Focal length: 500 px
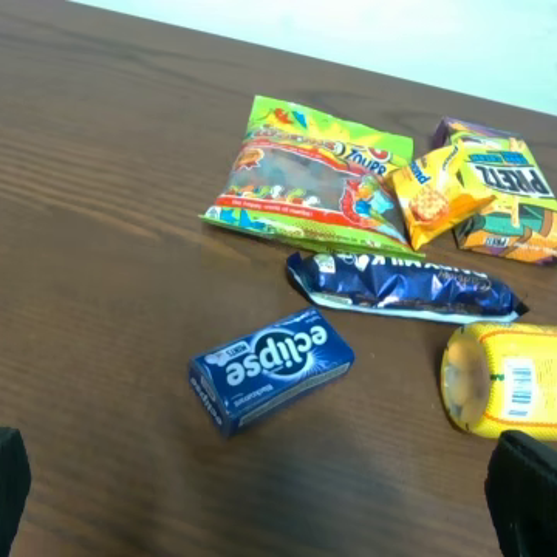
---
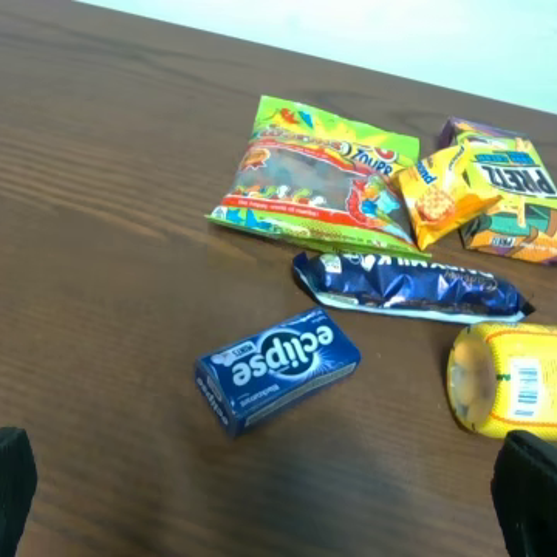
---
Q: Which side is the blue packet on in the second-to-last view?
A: right
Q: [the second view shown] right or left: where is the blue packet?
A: right
